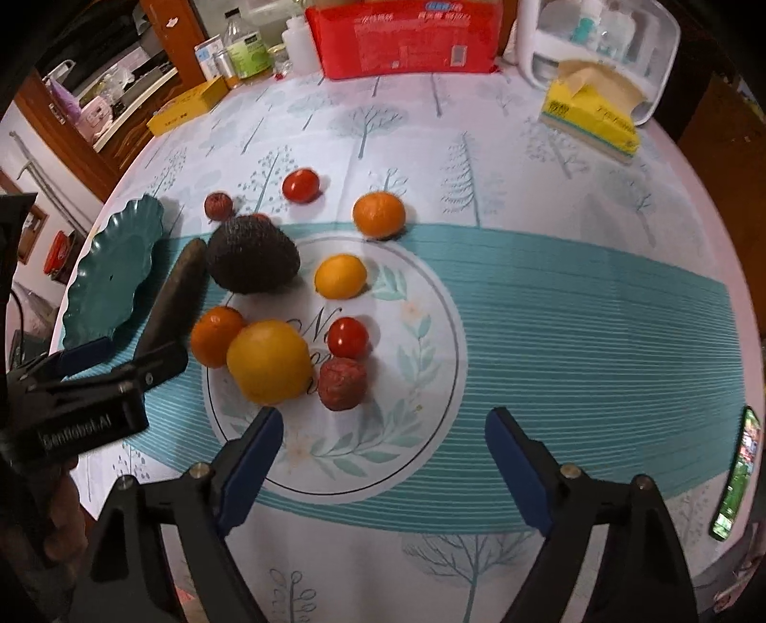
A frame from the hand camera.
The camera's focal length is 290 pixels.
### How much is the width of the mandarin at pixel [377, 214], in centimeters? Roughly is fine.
About 4 cm.

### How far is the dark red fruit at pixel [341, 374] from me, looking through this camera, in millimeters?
About 162 mm.

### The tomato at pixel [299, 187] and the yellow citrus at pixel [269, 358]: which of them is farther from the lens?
The tomato.

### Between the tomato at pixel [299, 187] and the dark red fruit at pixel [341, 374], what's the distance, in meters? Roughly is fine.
About 0.17 m.

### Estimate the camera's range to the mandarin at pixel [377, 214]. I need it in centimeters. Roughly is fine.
About 19 cm.

